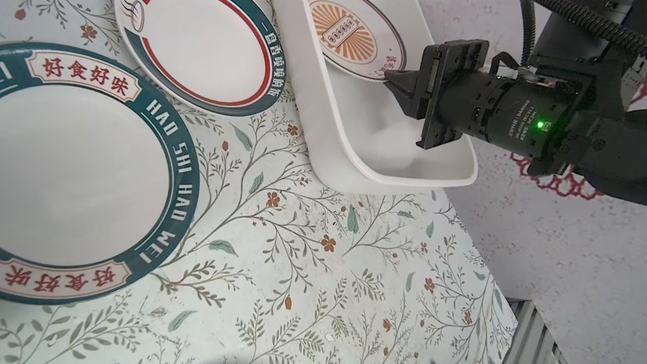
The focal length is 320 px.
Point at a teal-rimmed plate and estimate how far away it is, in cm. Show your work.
Pixel: (40, 176)
Endpoints: (25, 302), (54, 44)
Apparent span = sqrt((54 - 25)^2 + (302 - 44)^2) = 260 px
Actual span ≈ 18.2 cm
Distance = focal length * actual span / apparent span = 320 * 18.2 / 260 = 22.4 cm
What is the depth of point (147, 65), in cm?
28.7
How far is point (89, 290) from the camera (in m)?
0.211
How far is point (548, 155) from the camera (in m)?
0.261
